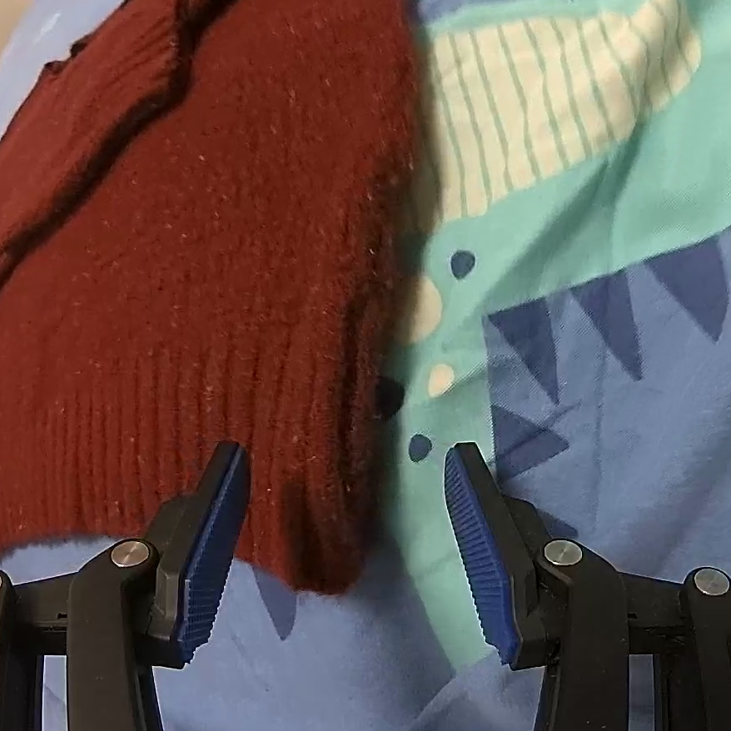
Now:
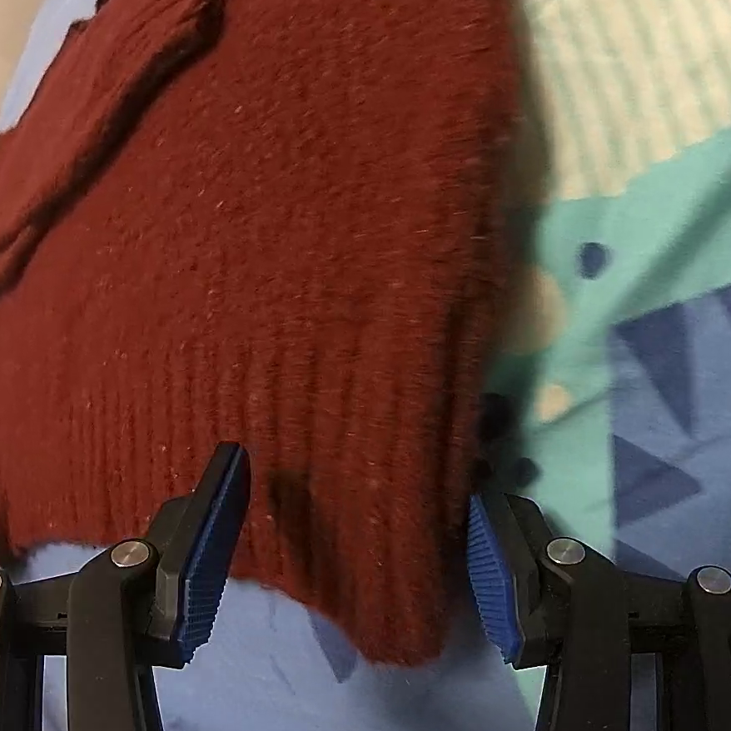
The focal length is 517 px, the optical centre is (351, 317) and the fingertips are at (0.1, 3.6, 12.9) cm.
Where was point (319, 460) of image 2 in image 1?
[258, 432]
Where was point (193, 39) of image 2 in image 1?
[165, 95]
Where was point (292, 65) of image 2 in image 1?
[246, 122]
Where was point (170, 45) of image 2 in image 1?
[144, 99]
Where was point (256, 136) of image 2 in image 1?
[215, 180]
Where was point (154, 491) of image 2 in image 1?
[122, 478]
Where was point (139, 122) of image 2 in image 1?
[113, 165]
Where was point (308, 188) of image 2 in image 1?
[256, 222]
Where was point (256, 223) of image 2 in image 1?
[213, 250]
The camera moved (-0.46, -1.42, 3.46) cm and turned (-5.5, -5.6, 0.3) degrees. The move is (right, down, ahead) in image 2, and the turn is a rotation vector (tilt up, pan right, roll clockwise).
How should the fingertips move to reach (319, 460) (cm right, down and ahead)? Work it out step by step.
In image 1: (258, 432)
Lens distortion: small
Corrected for the turn = (258, 432) rotated by (5.5, 5.6, -0.3) degrees = (311, 380)
Shift in y = 380 - 460 = -80 px
Pixels from centre = 380 - 317 = 63 px
Depth = (focal length · move down - pixels from centre · move ahead) / shift = (517 · (-1.42) - 63 · 3.46) / (-80) = (-734.14 - 217.98) / (-80) = -952.12 / (-80) = 11.9 cm
Right of the camera = (x - centre x) · depth / focal length = (319 - 351) · 11.9 / 517 = -0.7 cm
Down from the camera = (y - centre y) · depth / focal length = (460 - 317) · 11.9 / 517 = 3.3 cm
From the fingertips = (right, down, depth) - fingertips = (-0.7, 3.3, 11.9) - (0.1, 3.6, 12.9) = (-0.8, -0.3, -1.0) cm
Is that point where the fingertips would close? yes
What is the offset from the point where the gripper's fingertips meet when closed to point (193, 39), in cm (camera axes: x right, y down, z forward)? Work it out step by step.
In image 1: (165, 95)
Lens distortion: too large to triangulate
Depth by eye ≈ 18.5 cm
Right of the camera ≈ -6.6 cm
Down from the camera ≈ -11.6 cm
From the fingertips = (right, down, depth) - fingertips = (-6.6, -11.6, 18.5) - (0.1, 3.6, 12.9) = (-6.7, -15.2, 5.6) cm
Is that point where the fingertips would close? no
